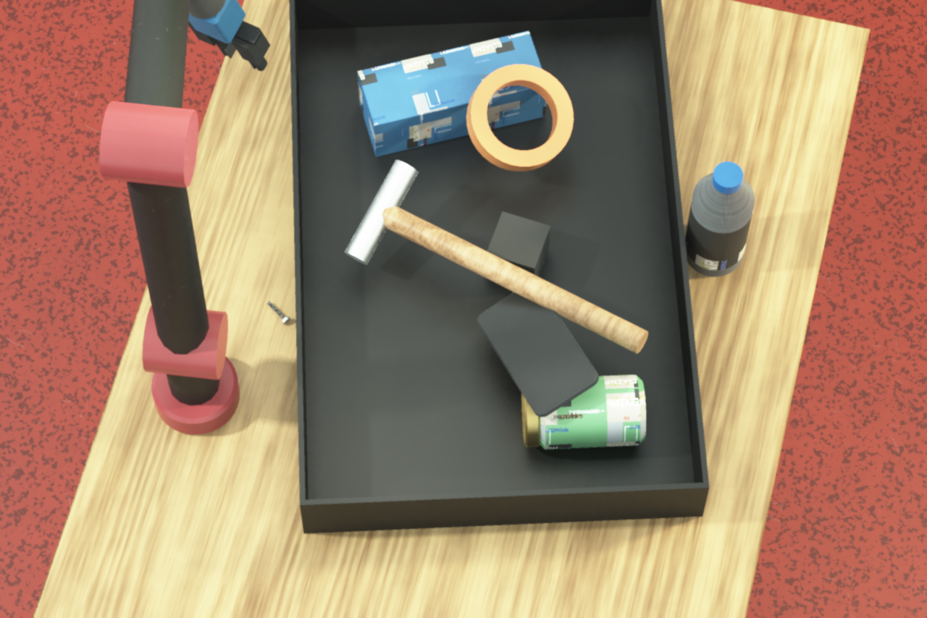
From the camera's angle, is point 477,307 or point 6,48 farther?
point 6,48

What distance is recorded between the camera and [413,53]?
2.823 m

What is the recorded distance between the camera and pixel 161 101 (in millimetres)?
2214

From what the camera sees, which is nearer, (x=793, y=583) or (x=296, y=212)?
(x=296, y=212)

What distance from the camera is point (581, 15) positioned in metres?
2.837

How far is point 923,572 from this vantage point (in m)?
3.478

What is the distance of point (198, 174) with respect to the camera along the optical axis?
2756 mm

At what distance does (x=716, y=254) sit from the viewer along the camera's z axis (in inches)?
104.67

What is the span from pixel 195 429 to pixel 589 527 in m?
0.410

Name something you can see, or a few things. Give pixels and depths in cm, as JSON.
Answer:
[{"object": "bolt", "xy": [284, 318], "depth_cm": 266.9}]

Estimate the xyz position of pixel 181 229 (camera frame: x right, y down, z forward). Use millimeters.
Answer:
(-252, -71, 2298)

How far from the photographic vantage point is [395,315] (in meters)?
2.678

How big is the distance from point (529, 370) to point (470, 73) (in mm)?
357

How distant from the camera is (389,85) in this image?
2.726 metres

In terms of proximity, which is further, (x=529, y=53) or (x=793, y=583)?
(x=793, y=583)

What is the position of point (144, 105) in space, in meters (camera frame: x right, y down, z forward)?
(-0.273, -0.175, 2.204)

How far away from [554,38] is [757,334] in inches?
16.35

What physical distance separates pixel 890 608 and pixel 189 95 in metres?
1.265
